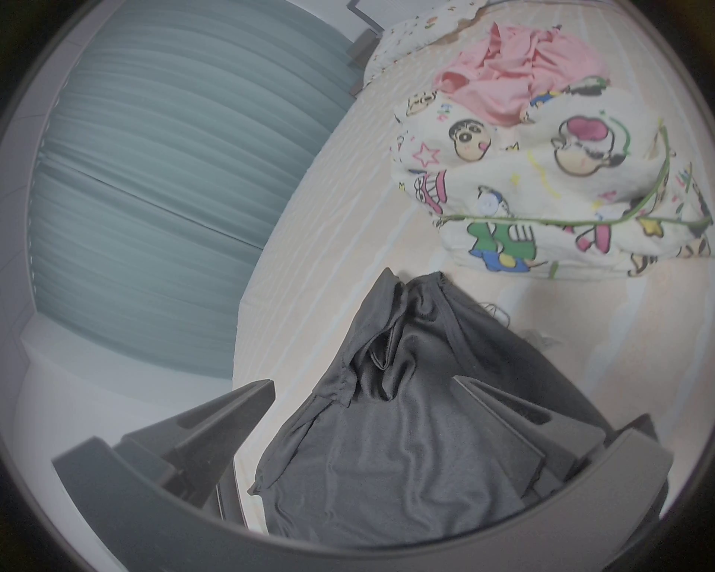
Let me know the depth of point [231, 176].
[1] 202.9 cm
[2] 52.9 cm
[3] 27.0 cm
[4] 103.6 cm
4

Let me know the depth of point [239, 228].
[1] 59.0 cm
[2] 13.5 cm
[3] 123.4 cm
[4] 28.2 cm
3

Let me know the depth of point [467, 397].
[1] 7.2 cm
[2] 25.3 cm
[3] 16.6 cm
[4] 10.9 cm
1

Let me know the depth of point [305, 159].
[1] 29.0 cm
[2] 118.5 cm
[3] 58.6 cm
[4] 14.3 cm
2

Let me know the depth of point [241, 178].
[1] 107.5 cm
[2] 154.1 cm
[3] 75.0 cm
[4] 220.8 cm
1

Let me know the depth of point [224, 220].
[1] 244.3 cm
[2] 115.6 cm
2

